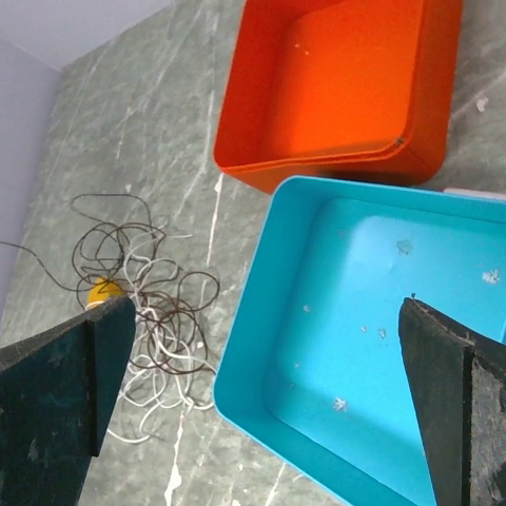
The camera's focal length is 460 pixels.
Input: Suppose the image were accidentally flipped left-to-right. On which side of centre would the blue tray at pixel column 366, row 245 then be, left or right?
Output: Left.
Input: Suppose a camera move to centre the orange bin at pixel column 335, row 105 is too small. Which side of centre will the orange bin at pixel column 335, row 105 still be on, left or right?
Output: Right.
